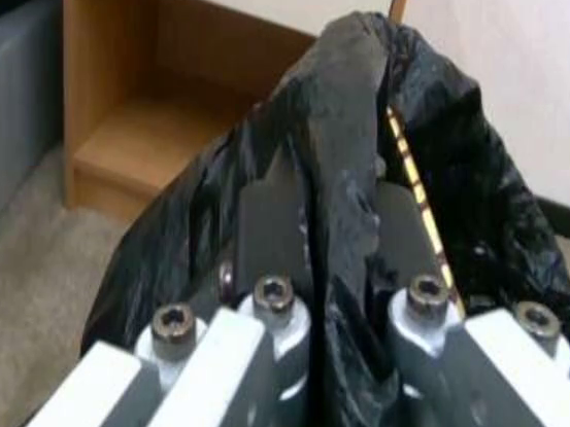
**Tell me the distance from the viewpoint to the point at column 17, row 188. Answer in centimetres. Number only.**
71.0

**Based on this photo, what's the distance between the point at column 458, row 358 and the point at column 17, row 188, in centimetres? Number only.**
75.4

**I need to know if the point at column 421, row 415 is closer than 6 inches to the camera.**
Yep

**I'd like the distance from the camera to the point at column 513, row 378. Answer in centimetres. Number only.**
7.0

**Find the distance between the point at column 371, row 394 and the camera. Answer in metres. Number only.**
0.088

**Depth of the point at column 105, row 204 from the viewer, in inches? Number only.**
28.8

